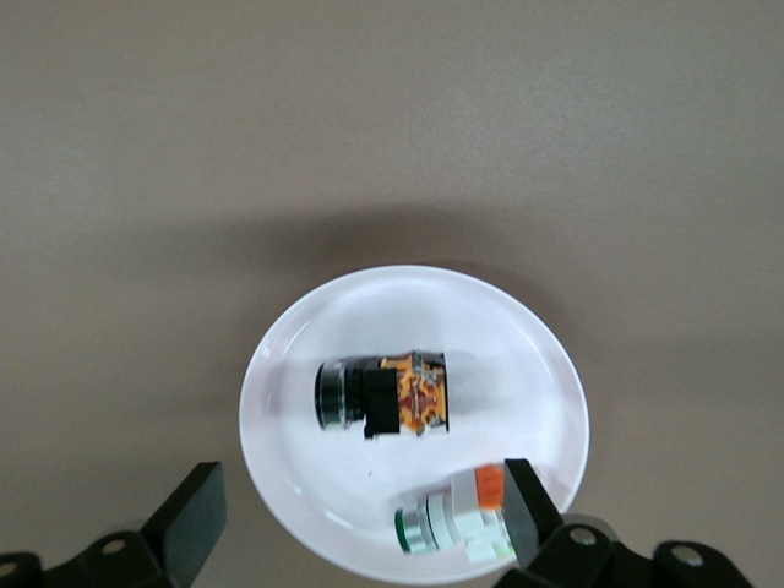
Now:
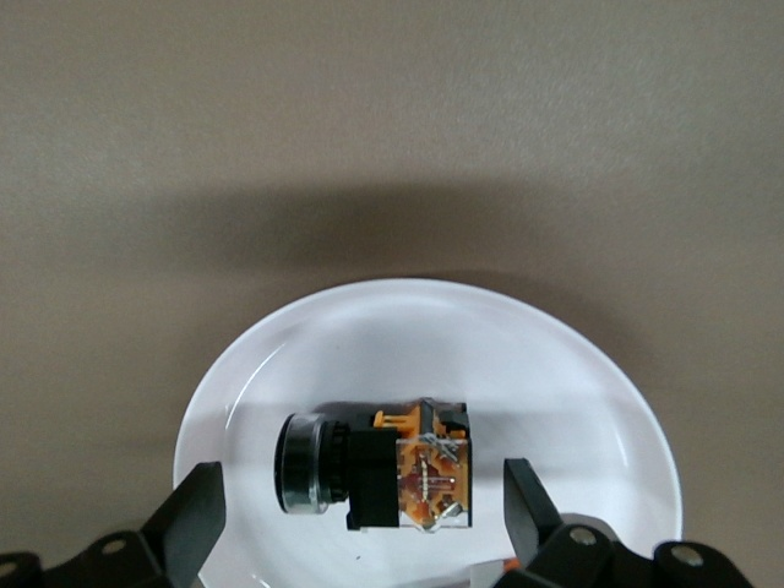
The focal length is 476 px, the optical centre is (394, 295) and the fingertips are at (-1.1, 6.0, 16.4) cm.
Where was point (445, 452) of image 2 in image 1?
[429, 380]
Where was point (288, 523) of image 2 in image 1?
[323, 439]
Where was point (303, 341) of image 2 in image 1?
[328, 313]
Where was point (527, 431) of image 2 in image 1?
[486, 371]
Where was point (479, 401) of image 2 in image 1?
[453, 351]
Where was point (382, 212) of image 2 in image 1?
[381, 223]
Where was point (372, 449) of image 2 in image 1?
[380, 380]
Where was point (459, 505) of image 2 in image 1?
[440, 417]
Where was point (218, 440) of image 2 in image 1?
[269, 387]
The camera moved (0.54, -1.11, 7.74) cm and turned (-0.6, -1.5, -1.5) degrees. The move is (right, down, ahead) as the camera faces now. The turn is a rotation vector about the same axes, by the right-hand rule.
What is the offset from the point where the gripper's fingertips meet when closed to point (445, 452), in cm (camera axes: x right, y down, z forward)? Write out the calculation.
Match in image 1: (429, 380)
Lens distortion: small
With the camera's turn undone = (429, 380) rotated by (0.6, 1.5, 1.5) degrees = (439, 376)
Disparity in y = 376 − 452 = -76 px
Pixels from centre = 376 − 295 = 81 px
Depth = (focal length × move down − pixels from centre × move ahead) ÷ disparity = (476 × (-1.11) − 81 × 7.74) ÷ (-76) = (-528.36 − 626.94) ÷ (-76) = -1155.3 ÷ (-76) = 15.2 cm
Right of the camera = (x − centre x) × depth ÷ focal length = (445 − 394) × 15.2 ÷ 476 = 1.6 cm
Down from the camera = (y − centre y) × depth ÷ focal length = (452 − 295) × 15.2 ÷ 476 = 5.0 cm
From the fingertips = (right, down, depth) − fingertips = (1.6, 5.0, 15.2) − (-1.1, 6.0, 16.4) = (2.7, -1.0, -1.2) cm
Between the fingers? maybe
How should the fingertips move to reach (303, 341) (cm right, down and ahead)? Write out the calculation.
Match in image 1: (328, 313)
Lens distortion: small
With the camera's turn undone = (328, 313) rotated by (0.6, 1.5, 1.5) degrees = (340, 306)
Disparity in x = 340 − 303 = 37 px
Pixels from centre = 340 − 394 = -54 px
Depth = (focal length × move right − pixels from centre × move ahead) ÷ disparity = (476 × 0.54 − (-54) × 7.74) ÷ 37 = (257.04 − (-417.96)) ÷ 37 = 675 ÷ 37 = 18.2 cm
Right of the camera = (x − centre x) × depth ÷ focal length = (303 − 394) × 18.2 ÷ 476 = -3.5 cm
Down from the camera = (y − centre y) × depth ÷ focal length = (341 − 295) × 18.2 ÷ 476 = 1.8 cm
From the fingertips = (right, down, depth) − fingertips = (-3.5, 1.8, 18.2) − (-1.1, 6.0, 16.4) = (-2.4, -4.2, 1.8) cm
Between the fingers? no
